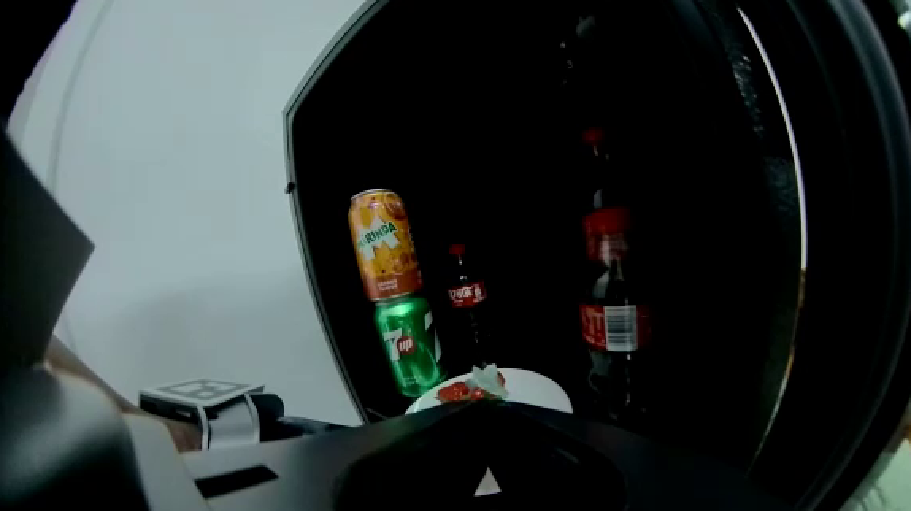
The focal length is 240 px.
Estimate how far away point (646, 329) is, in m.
0.137
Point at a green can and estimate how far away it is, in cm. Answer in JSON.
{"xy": [403, 321], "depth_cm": 23.7}
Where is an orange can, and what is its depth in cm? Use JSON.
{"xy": [380, 226], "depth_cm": 21.7}
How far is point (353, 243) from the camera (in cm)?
22.9
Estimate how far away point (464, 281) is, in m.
0.361
